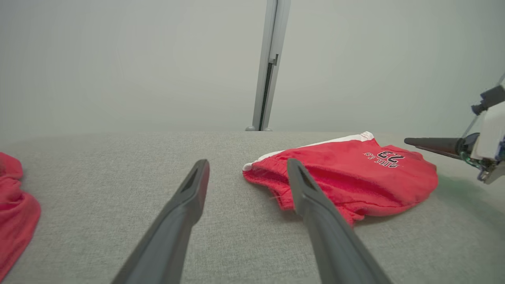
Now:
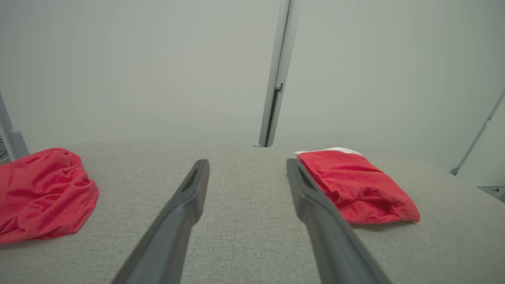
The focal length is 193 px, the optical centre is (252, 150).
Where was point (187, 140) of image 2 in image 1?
[170, 126]
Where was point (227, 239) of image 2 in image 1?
[226, 274]
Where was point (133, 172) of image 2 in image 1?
[93, 176]
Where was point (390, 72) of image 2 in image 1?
[397, 39]
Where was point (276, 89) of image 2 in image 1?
[270, 63]
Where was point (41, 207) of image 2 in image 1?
out of view
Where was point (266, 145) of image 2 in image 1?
[260, 126]
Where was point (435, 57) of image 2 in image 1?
[446, 21]
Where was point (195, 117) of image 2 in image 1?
[178, 99]
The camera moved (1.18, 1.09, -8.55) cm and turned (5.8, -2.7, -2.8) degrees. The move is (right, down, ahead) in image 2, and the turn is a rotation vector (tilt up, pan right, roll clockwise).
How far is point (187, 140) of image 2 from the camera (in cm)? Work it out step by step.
Match in image 1: (170, 126)
Lens distortion: small
Without the rotation = (170, 126) rotated by (-5.8, 2.7, 2.8) degrees = (182, 142)
Parallax in x = 182 - 187 = -5 px, too small to triangulate
Depth by eye ~ 78.4 cm
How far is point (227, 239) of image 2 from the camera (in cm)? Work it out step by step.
Match in image 1: (226, 274)
Lens distortion: small
Without the rotation = (226, 274) rotated by (-5.8, 2.7, 2.8) degrees = (227, 301)
Parallax in y = 301 - 239 = 62 px
Pixels from centre = 301 - 150 = 151 px
Depth = (focal length * move down - pixels from centre * move ahead) / parallax = (193 * 1.09 - 151 * (-8.55)) / 62 = (210.37 - (-1291.05)) / 62 = 1501.42 / 62 = 24.2 cm
